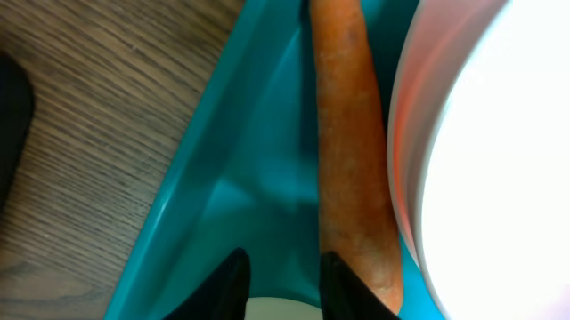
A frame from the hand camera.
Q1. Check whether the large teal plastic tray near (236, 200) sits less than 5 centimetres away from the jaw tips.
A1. Yes.

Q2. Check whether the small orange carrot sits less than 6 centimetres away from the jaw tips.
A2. Yes.

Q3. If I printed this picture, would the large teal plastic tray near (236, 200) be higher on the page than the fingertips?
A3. Yes.

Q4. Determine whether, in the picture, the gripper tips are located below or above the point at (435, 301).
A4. Above.

